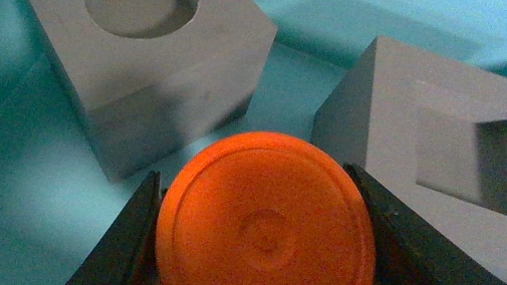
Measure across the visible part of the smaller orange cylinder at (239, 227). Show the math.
Physical span: about 4.4 cm
Edges: (157, 227), (371, 227)
Span in the image = 371 - 157 = 214 px
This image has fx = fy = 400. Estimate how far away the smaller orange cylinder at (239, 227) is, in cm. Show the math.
Distance = focal length * physical span / span in the image = 400 * 4.4 / 214 = 8.2 cm
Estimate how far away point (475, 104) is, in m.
0.176
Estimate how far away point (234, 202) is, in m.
0.084
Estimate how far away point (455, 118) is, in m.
0.178
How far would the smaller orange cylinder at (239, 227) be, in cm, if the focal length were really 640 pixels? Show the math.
Distance = focal length * physical span / span in the image = 640 * 4.4 / 214 = 13.2 cm
